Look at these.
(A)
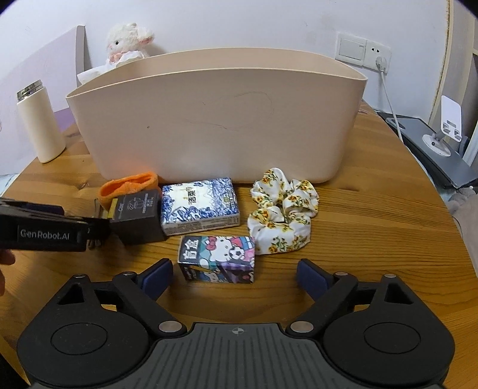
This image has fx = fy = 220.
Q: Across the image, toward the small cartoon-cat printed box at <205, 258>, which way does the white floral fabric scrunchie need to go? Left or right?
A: left
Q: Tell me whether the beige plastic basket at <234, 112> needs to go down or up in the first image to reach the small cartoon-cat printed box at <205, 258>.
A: down
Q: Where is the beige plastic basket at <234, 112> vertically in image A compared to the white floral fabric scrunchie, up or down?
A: up
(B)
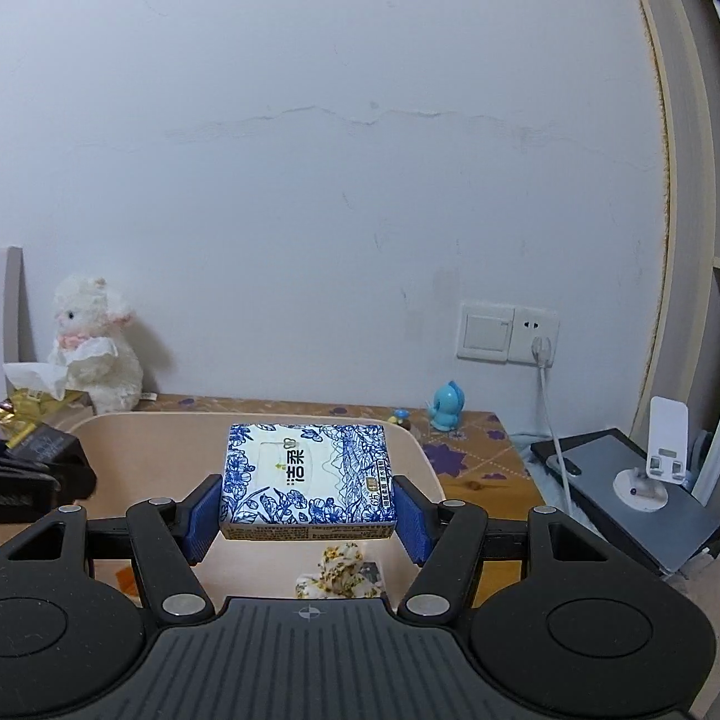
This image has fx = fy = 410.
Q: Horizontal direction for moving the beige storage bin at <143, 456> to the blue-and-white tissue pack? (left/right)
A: right
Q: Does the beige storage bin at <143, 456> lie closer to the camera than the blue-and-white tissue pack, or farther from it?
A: farther
